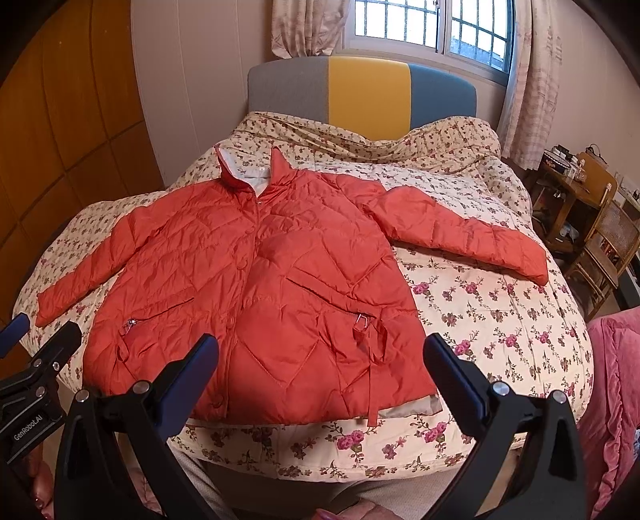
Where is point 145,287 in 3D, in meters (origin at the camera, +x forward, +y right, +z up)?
(0.330, -0.287, -0.033)

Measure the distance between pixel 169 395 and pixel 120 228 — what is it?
543 mm

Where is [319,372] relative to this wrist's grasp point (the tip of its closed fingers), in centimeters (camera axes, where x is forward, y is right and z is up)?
(10.1, -0.2, -6.8)

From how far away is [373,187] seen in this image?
51.0 centimetres

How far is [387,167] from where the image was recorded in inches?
31.56

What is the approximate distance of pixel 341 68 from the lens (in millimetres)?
831

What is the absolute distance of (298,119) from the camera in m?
0.940

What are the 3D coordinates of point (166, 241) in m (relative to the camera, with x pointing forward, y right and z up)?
(0.396, -0.290, 0.049)

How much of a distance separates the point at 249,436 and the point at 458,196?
795mm

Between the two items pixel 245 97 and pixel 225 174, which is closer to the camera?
pixel 225 174

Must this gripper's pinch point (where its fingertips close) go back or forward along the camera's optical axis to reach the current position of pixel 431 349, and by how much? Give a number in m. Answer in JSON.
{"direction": "back", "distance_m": 0.032}

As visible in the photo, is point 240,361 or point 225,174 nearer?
point 240,361

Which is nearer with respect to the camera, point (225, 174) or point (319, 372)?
point (319, 372)

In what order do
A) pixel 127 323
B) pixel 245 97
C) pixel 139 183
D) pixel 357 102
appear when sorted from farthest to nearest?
1. pixel 139 183
2. pixel 245 97
3. pixel 357 102
4. pixel 127 323

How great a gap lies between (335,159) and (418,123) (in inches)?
17.42

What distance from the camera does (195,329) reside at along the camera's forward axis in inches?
11.00

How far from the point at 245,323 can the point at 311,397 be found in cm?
11.0

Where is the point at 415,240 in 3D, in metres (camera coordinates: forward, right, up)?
(0.411, 0.168, 0.049)

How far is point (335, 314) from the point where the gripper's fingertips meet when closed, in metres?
0.155

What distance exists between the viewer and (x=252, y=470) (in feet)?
0.661

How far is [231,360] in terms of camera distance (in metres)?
0.237

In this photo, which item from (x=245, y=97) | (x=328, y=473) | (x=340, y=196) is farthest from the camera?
(x=245, y=97)

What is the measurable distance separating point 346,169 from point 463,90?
2.842 ft

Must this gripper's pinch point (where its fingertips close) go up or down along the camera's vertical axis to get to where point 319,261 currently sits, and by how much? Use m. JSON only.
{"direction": "up", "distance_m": 0.045}

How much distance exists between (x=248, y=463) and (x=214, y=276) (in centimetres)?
26.3

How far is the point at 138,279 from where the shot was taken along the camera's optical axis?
1.116ft

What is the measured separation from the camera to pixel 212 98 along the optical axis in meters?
1.165
